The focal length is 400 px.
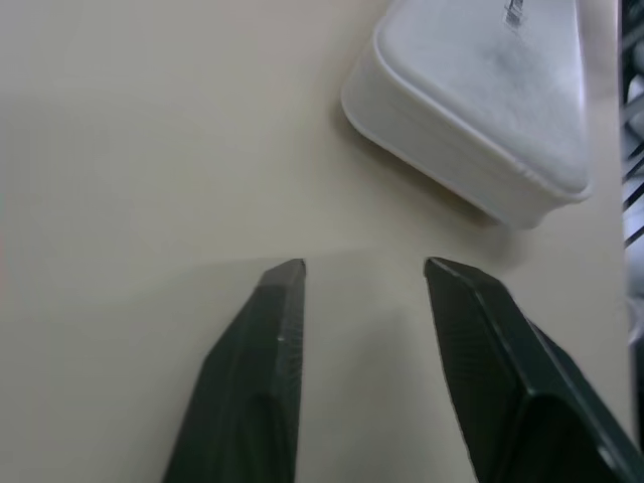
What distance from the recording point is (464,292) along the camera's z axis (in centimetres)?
7.6

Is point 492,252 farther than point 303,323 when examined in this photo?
Yes

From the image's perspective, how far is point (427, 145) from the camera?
0.412ft

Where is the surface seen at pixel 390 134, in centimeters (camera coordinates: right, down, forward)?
(2.2, -3.5, 12.7)

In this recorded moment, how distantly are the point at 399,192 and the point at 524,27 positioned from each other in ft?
0.274

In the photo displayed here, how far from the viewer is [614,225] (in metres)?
0.187

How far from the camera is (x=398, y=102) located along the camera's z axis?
0.386ft

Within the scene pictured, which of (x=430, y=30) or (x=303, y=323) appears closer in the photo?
(x=303, y=323)

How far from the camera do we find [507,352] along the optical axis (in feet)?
0.201

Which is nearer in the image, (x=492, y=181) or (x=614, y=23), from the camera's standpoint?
(x=492, y=181)

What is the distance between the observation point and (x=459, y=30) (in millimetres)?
131

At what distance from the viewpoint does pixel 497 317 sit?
6.7 centimetres

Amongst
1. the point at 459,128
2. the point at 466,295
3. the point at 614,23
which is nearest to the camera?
the point at 466,295

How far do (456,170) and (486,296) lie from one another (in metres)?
0.068

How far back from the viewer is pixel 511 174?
0.124m

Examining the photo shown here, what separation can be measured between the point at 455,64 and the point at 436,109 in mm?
19

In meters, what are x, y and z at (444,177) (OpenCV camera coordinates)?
(0.041, -0.022, 0.133)

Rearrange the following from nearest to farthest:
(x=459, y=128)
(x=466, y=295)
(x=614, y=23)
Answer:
(x=466, y=295) < (x=459, y=128) < (x=614, y=23)

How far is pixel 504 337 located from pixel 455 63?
3.67 inches

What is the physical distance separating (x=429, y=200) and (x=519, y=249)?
0.141 feet

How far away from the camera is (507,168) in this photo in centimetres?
12.2

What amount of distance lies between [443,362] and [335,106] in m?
0.099

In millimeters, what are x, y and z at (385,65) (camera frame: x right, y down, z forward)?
(18, -51, 114)
